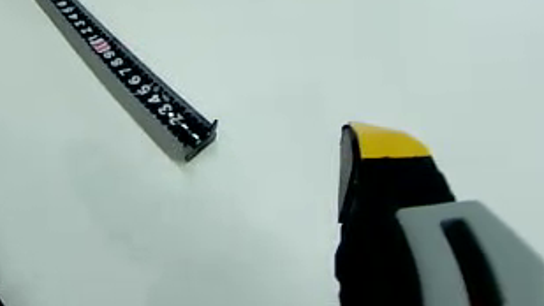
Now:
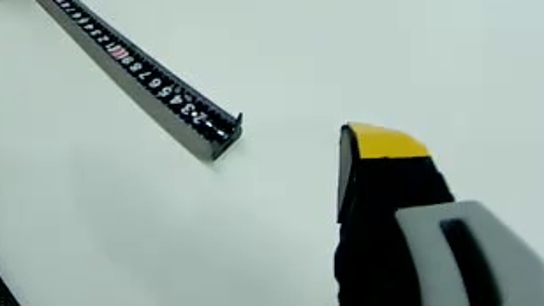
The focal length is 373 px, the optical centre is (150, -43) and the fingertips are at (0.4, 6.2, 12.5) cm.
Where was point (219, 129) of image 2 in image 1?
[193, 132]
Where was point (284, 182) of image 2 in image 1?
[256, 189]
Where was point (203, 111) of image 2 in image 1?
[179, 113]
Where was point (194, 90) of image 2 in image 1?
[172, 90]
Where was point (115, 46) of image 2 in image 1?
[97, 39]
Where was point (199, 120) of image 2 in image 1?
[175, 121]
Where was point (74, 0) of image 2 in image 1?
out of view
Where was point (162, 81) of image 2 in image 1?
[142, 79]
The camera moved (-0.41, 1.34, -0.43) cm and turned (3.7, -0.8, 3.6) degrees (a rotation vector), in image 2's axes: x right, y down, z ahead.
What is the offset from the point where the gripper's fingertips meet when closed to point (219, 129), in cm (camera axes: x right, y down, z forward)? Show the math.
Same point in image 1: (193, 132)
Lens distortion: large, but it has little effect on this depth
Corrected for the turn = (193, 132) rotated by (-3.7, 0.8, -3.6) degrees = (212, 159)
Parallax in y = 159 - 129 = 30 px
Pixels from centre = 159 - (-43) = 202 px
Depth = (focal length × move down - pixels from centre × move ahead) / parallax = (373 × 1.34 - 202 × (-0.43)) / 30 = (499.82 - (-86.86)) / 30 = 586.68 / 30 = 19.6 cm
Right of the camera ≈ 4.0 cm
Down from the camera ≈ 9.9 cm
Offset = (right, down, depth) - fingertips = (4.0, 9.9, 19.6) - (0.4, 6.2, 12.5) = (3.6, 3.7, 7.1) cm
Would closing now pinch that exact spot? no
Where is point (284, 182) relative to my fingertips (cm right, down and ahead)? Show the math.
Same point in image 1: (256, 189)
Lens distortion: large, but it has little effect on this depth
Corrected for the turn = (256, 189) rotated by (-3.7, 0.8, -3.6) degrees = (282, 217)
Parallax in y = 217 - 182 = 35 px
Pixels from centre = 217 - (-43) = 260 px
Depth = (focal length × move down - pixels from centre × move ahead) / parallax = (373 × 1.34 - 260 × (-0.43)) / 35 = (499.82 - (-111.8)) / 35 = 611.62 / 35 = 17.5 cm
Right of the camera ≈ 7.7 cm
Down from the camera ≈ 12.9 cm
Offset = (right, down, depth) - fingertips = (7.7, 12.9, 17.5) - (0.4, 6.2, 12.5) = (7.3, 6.7, 5.0) cm
Would closing now pinch that exact spot? no
